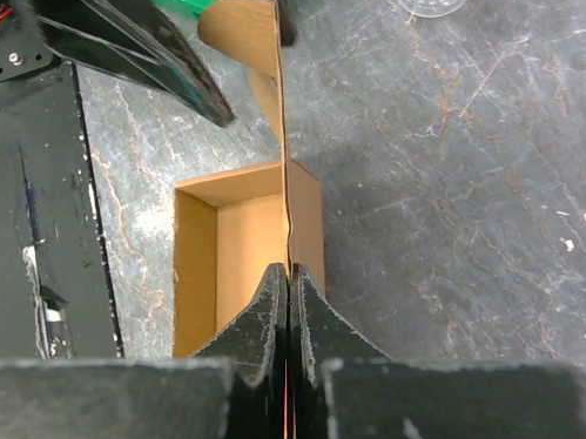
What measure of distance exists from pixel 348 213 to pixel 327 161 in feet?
0.147

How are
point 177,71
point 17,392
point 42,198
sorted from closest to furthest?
1. point 17,392
2. point 177,71
3. point 42,198

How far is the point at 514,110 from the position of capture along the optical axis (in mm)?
345

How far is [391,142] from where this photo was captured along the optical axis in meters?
0.358

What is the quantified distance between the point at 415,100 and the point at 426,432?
357 millimetres

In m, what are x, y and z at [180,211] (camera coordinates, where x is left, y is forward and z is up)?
(0.079, 0.322, 0.005)

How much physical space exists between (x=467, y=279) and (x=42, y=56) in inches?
16.23

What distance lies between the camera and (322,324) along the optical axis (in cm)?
9.5

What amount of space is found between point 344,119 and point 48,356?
1.022 feet

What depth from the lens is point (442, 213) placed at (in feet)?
1.129

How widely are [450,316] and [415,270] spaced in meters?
0.041

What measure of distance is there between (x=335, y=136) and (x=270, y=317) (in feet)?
0.931

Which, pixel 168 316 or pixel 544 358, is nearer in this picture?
pixel 544 358

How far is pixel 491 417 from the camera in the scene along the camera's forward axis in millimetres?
31

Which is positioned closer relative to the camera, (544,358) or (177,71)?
(177,71)

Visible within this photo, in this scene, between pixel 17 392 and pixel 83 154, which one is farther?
pixel 83 154

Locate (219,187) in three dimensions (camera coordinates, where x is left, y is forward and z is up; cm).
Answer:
(5.2, 32.3, 2.3)

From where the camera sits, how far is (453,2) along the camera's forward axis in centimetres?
35.1

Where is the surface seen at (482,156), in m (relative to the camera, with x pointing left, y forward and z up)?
(-0.143, 0.345, 0.047)

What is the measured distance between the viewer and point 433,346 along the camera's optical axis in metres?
0.332

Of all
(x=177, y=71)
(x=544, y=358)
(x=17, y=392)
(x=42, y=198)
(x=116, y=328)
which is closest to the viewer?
(x=17, y=392)

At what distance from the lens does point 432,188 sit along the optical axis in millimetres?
348

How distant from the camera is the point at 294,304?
0.361 ft
